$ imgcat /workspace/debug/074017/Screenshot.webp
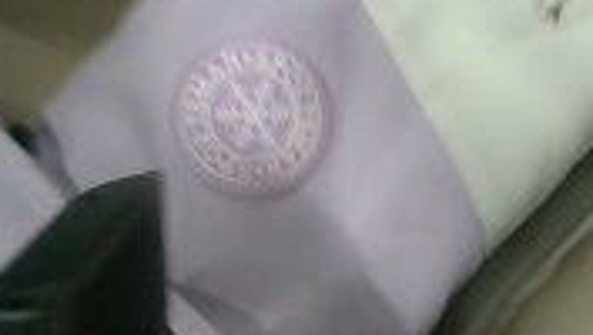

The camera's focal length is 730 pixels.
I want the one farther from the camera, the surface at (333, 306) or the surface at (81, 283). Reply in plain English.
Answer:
My answer is the surface at (333, 306).
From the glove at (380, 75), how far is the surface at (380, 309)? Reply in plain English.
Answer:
Estimated: 4.5 centimetres.
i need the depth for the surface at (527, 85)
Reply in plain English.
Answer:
I'd say 13.7 centimetres.
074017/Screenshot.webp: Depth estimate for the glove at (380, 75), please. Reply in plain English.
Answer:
Around 14.1 centimetres.
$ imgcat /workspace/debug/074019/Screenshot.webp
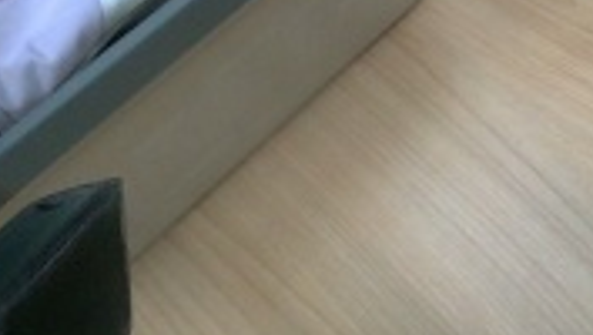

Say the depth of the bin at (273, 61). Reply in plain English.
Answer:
Its depth is about 23.6 centimetres.
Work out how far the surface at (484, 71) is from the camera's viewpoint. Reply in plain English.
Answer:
The camera is 26.8 centimetres from the surface at (484, 71).
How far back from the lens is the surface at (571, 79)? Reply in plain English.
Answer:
Its depth is about 25.9 centimetres.
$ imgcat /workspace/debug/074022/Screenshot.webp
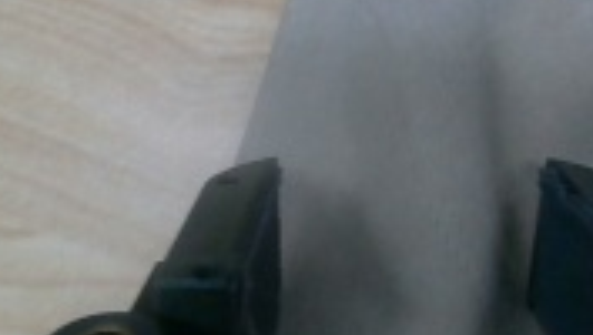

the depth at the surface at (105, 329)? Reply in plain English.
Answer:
7.1 centimetres, roughly.
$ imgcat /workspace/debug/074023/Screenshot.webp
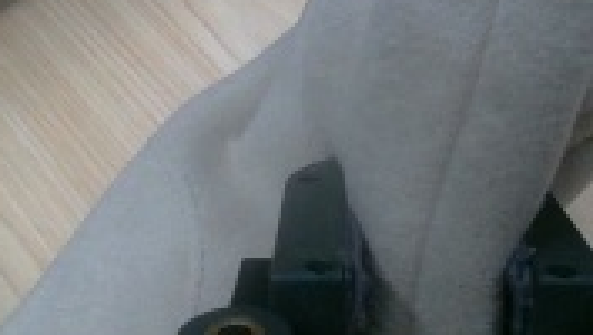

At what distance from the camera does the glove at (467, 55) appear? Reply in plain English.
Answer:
Roughly 8.4 centimetres.
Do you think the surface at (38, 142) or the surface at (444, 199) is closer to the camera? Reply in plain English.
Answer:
The surface at (444, 199) is closest.
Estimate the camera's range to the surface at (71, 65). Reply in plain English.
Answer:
24.1 centimetres from the camera.
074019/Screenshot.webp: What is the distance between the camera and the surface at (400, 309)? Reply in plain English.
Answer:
That's 22.6 centimetres.
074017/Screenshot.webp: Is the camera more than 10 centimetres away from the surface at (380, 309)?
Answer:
Yes
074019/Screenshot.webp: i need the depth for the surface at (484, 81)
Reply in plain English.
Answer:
It's about 26.6 centimetres away.
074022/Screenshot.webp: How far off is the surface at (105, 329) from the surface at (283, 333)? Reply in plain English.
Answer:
I get 4.3 centimetres.
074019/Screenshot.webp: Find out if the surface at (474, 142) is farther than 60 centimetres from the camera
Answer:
No
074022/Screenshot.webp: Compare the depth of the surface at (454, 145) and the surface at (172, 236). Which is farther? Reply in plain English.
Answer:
Farther: the surface at (172, 236)
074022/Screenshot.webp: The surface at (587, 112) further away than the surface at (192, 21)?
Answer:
No
